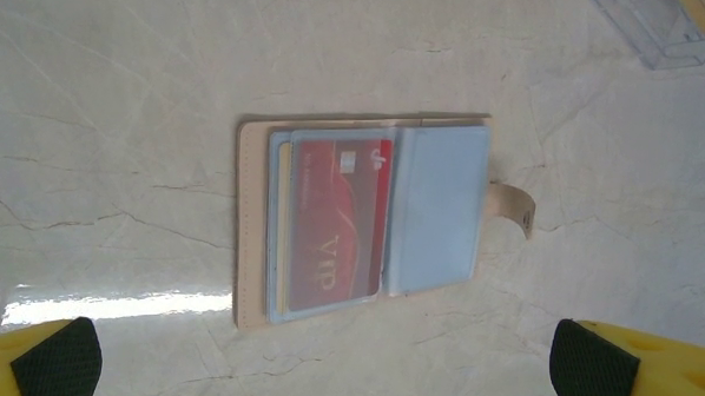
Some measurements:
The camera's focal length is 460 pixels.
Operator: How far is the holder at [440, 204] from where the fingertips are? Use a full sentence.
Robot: Measured from the fingertips, the holder at [440, 204] is 18.4 centimeters away.
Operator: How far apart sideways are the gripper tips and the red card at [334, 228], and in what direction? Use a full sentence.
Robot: To line the gripper up with the red card at [334, 228], it needs to move 0.6 centimeters to the right.
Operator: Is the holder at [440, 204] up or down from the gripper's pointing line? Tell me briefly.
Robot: Move the gripper down.
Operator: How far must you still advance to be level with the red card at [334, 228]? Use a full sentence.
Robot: The remaining forward travel before the fingers are even with the red card at [334, 228] is 12.8 centimeters.
